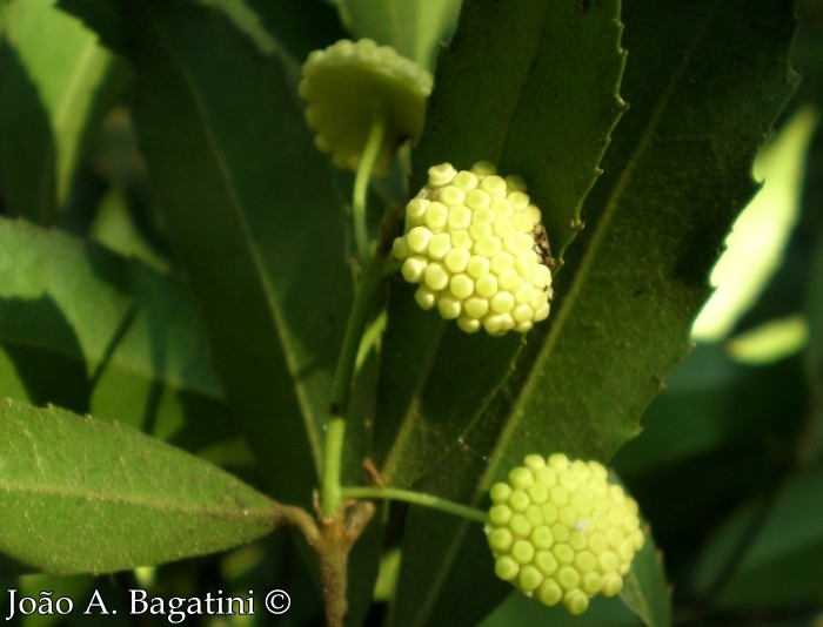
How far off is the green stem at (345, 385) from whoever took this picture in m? roughly 0.106 meters
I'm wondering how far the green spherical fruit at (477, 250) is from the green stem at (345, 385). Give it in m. roughly 0.014 meters
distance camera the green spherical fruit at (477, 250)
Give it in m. roughly 0.098 meters
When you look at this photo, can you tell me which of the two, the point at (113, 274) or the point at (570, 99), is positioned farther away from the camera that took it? the point at (113, 274)
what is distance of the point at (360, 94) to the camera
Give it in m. roughly 0.111 meters
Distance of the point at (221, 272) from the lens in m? roughly 0.122 meters
